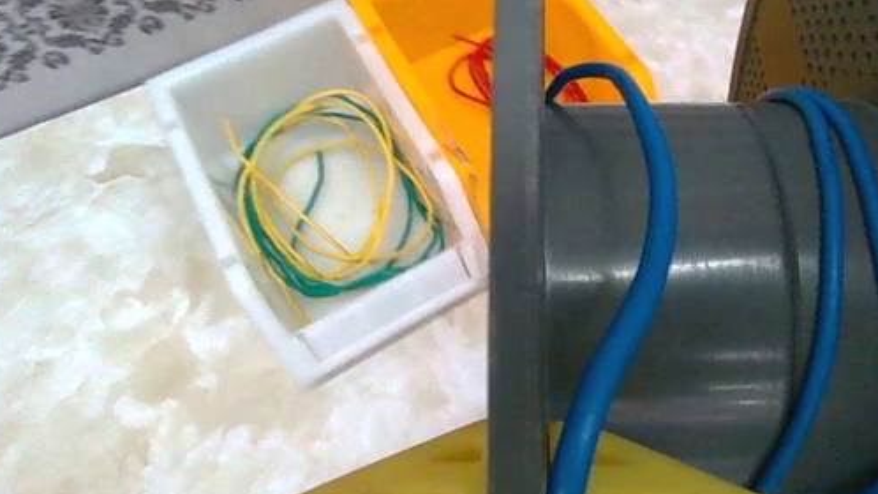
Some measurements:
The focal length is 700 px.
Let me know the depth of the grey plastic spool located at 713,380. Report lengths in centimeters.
roughly 10.8 centimeters
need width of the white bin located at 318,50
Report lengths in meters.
roughly 0.119 meters
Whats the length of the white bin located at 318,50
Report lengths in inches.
roughly 7.3 inches
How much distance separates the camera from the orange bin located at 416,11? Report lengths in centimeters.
roughly 43.5 centimeters
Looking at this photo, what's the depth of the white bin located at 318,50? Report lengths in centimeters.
roughly 41.0 centimeters
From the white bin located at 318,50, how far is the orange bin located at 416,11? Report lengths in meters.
roughly 0.067 meters
